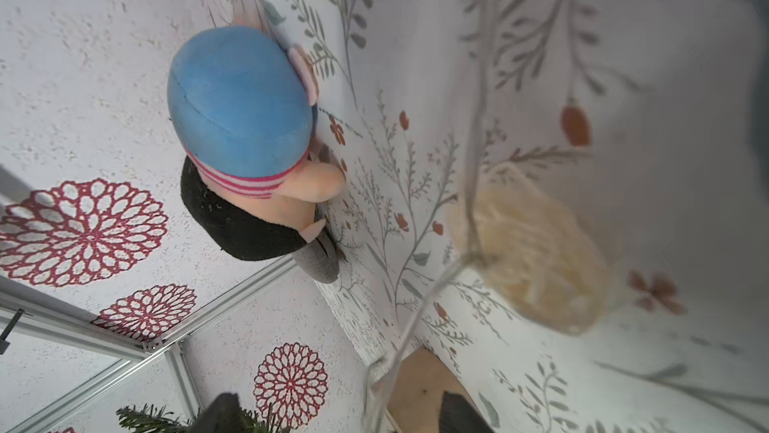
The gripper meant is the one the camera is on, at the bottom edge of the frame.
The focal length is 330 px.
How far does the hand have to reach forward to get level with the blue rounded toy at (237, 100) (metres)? 0.109 m
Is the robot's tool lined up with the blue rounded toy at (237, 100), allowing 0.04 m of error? no
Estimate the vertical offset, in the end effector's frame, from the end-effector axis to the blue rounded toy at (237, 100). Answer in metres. 0.068 m up
